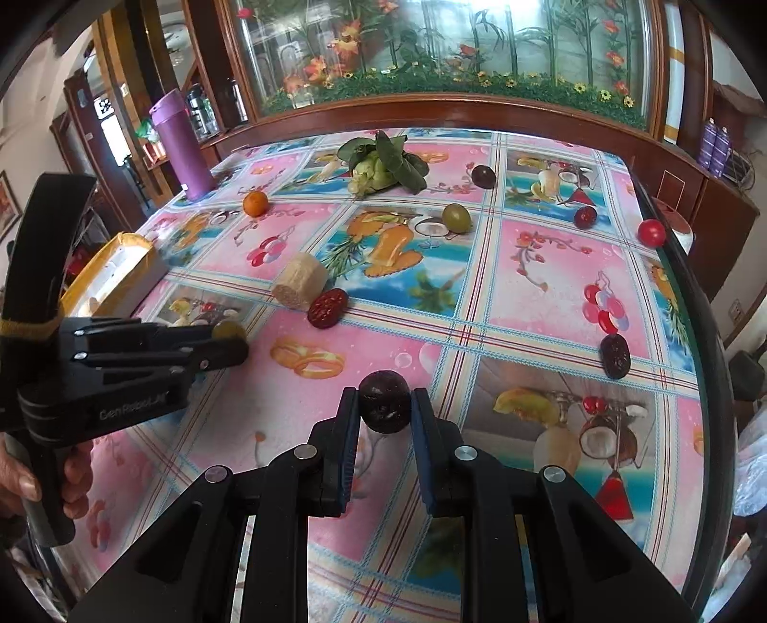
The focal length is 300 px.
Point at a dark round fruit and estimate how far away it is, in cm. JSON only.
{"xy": [384, 392], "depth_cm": 11.1}
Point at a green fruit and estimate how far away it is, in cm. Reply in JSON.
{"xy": [456, 217], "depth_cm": 22.2}
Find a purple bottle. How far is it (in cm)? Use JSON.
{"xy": [171, 122], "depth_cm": 31.5}
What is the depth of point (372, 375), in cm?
11.9
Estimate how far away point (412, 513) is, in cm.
11.2
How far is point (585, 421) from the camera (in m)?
0.122
